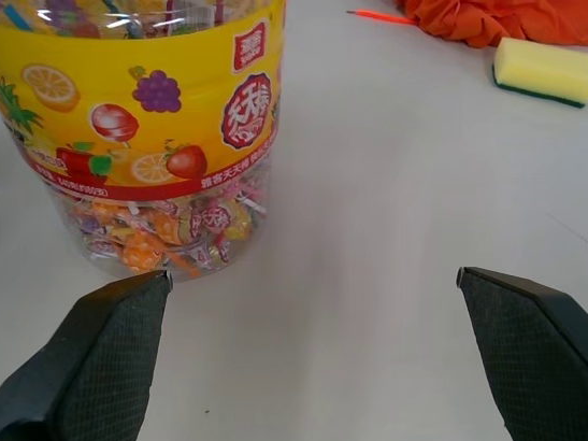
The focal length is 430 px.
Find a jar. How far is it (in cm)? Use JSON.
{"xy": [142, 118], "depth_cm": 16.4}
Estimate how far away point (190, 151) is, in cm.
18.4
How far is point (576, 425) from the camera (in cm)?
6.3
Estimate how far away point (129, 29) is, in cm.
14.1
